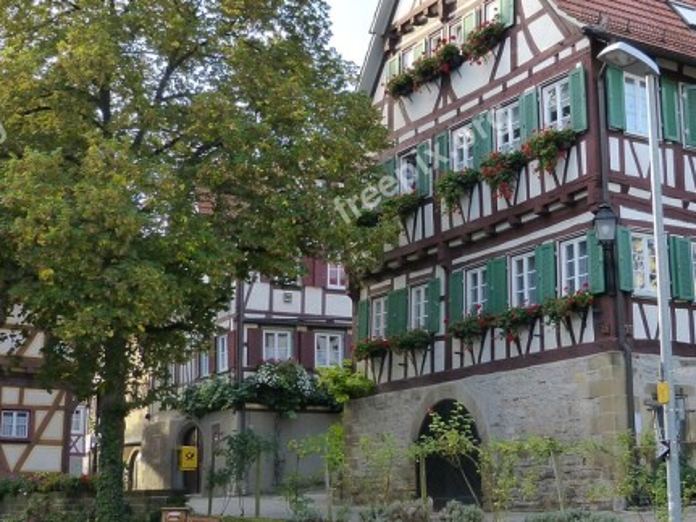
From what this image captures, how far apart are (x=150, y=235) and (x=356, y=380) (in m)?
8.59

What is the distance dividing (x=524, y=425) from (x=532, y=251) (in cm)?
320

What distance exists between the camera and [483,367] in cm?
2259

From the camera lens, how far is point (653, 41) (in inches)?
837

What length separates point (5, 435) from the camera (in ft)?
99.9

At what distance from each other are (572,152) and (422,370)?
6250 millimetres

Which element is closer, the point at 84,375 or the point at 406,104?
the point at 84,375

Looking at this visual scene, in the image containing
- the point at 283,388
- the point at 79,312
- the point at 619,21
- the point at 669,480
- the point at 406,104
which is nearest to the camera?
the point at 669,480

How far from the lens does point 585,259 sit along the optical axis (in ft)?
66.9

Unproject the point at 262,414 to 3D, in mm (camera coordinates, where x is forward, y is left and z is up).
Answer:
(34201, 2400, -4348)

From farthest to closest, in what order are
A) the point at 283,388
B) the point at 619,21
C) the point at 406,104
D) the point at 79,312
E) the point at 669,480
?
the point at 283,388 → the point at 406,104 → the point at 619,21 → the point at 79,312 → the point at 669,480

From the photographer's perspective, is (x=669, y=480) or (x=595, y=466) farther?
(x=595, y=466)

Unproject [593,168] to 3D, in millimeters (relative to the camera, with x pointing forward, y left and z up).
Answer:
(20183, -4246, 1592)

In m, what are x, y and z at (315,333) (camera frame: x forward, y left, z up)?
(36.15, 0.95, -2.19)

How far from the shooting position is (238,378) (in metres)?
34.0

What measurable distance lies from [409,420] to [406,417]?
0.17 m

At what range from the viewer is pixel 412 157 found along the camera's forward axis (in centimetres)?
2609

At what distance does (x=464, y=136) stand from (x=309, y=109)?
16.2 ft

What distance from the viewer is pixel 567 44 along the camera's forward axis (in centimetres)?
2138

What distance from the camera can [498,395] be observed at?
2198 centimetres

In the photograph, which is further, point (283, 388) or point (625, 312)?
point (283, 388)

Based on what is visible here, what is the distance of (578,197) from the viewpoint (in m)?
20.6

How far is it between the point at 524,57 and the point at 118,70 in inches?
309
